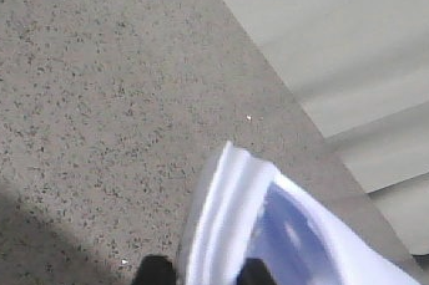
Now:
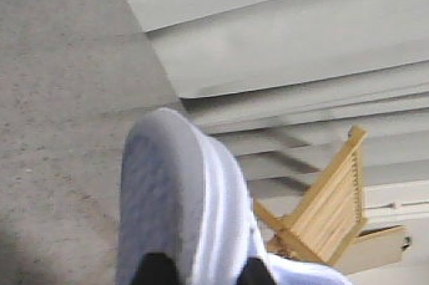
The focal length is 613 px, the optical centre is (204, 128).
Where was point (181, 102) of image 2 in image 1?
[415, 260]
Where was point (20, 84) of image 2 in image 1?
hidden
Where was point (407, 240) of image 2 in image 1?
out of view
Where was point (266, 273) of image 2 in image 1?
on the gripper
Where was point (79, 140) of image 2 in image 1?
out of view
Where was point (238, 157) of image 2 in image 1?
out of view
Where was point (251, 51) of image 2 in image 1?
out of view
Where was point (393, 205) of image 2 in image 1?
out of view
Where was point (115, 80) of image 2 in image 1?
hidden
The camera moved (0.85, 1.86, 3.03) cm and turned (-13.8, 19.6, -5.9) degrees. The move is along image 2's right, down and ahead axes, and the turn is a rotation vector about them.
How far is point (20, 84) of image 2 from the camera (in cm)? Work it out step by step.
Same point in image 1: hidden, so can't triangulate
Estimated depth ≈ 46.2 cm
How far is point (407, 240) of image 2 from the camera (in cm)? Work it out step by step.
Same point in image 1: out of view, so can't triangulate
Estimated depth ≈ 159.9 cm
